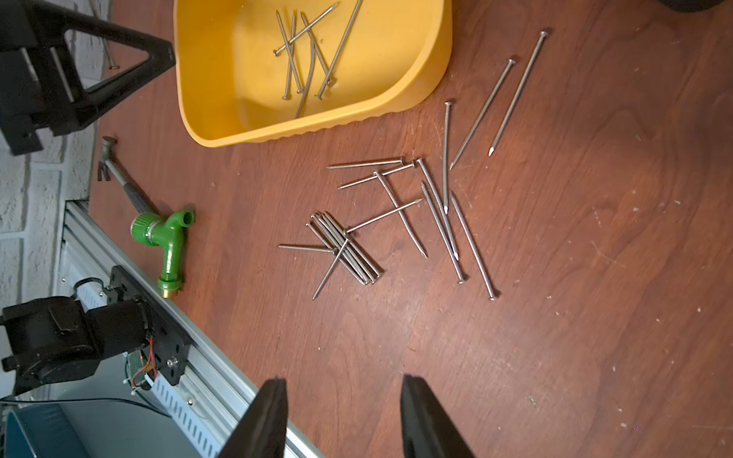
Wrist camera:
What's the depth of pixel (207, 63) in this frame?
~0.306 meters.
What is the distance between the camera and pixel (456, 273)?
~0.246 meters.
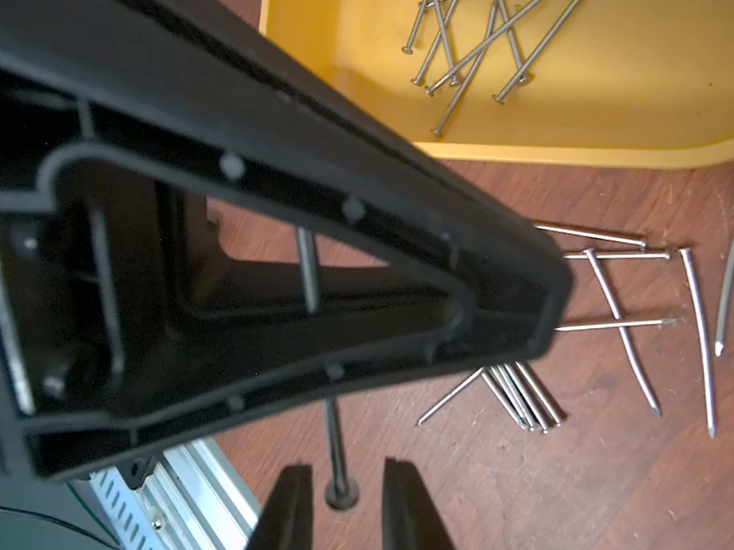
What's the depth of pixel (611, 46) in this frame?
~0.221 meters.
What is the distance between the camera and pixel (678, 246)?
~0.216 meters.
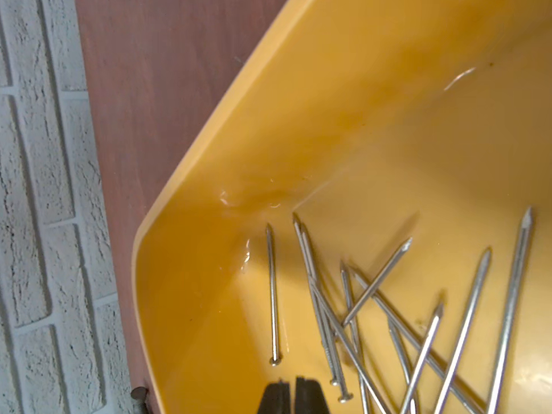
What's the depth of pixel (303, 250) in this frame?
~0.184 meters.
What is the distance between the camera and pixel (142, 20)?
~0.292 meters.
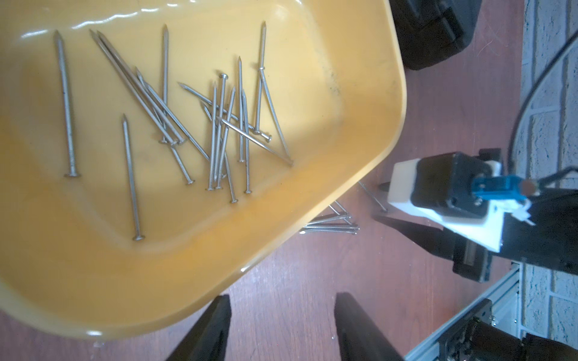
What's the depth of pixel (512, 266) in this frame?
~0.508 meters.
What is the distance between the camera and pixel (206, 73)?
~0.150 meters.
